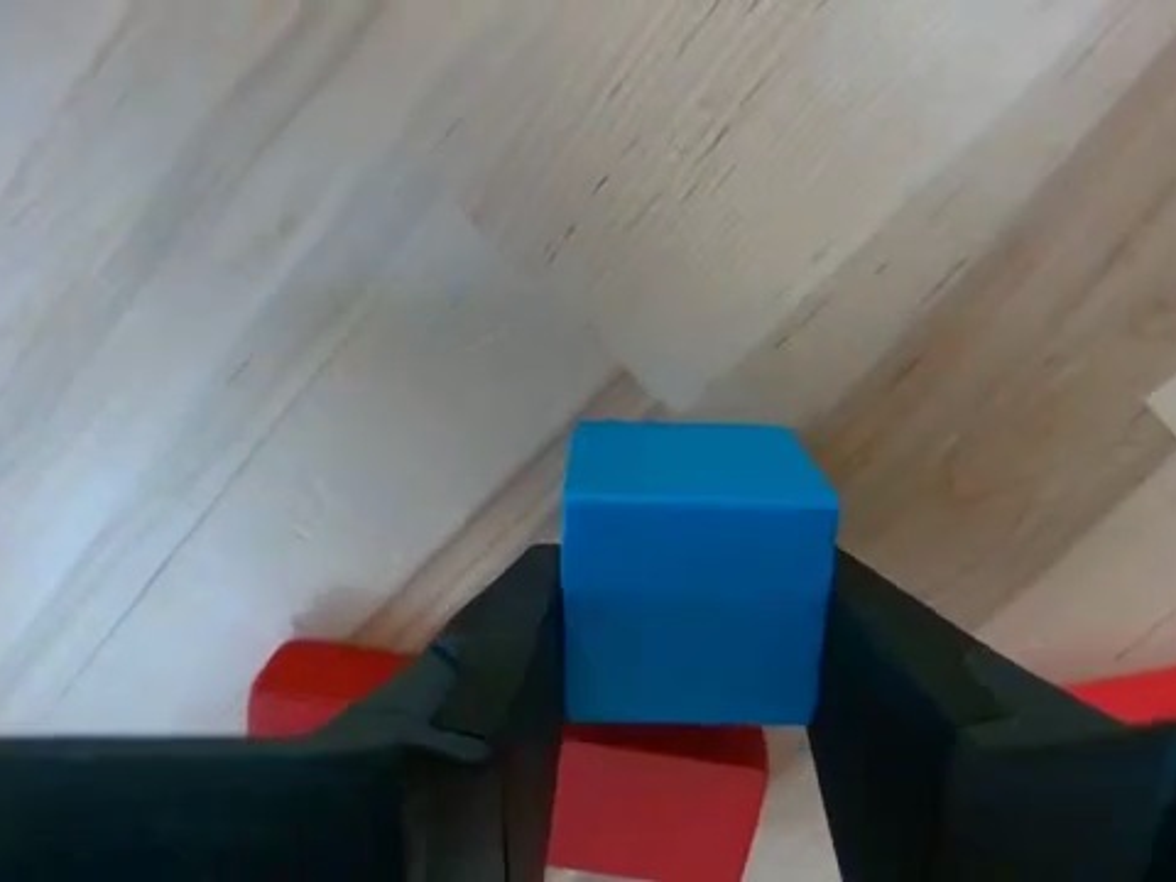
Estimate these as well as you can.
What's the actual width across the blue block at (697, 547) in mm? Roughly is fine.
30 millimeters
